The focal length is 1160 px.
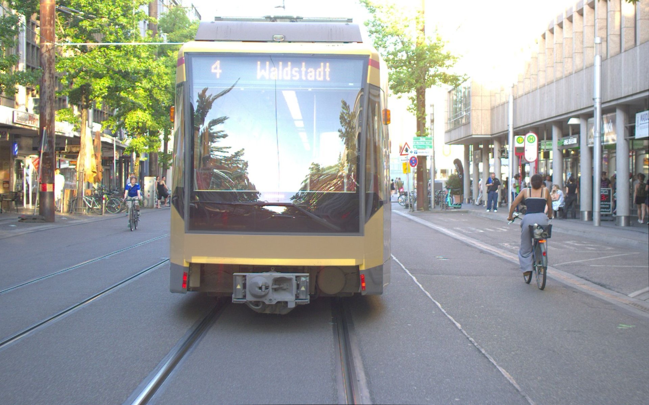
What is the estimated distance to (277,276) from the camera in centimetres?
1140

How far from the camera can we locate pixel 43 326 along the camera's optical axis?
40.0 feet

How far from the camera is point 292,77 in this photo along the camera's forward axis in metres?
12.0

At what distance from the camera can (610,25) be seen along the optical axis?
125 ft

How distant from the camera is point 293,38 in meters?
12.4

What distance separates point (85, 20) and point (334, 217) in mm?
37247

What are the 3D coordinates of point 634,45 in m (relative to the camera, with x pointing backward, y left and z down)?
(-34.67, -9.35, -4.54)

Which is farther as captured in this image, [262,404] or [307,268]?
[307,268]

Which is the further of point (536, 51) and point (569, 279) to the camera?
point (536, 51)

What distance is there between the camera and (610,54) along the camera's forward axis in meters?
36.5

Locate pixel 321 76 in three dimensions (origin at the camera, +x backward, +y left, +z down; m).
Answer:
(-12.00, 0.01, -1.26)

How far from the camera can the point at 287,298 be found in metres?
11.1

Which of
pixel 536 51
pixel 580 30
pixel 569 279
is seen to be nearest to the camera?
pixel 569 279

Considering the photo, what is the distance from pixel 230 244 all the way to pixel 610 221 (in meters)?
27.1

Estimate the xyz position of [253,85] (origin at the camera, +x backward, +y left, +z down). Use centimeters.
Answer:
(-1198, 71, -116)

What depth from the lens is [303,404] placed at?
7.89 m

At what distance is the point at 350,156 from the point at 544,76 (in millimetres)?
34474

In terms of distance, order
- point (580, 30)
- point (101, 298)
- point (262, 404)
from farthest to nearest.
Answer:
point (580, 30)
point (101, 298)
point (262, 404)

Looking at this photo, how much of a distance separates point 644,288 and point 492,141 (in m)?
52.0

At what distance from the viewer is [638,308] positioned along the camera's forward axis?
14.9 m

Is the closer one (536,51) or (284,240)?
(284,240)

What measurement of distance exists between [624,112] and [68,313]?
101ft

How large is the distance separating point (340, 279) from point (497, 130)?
51.0 m
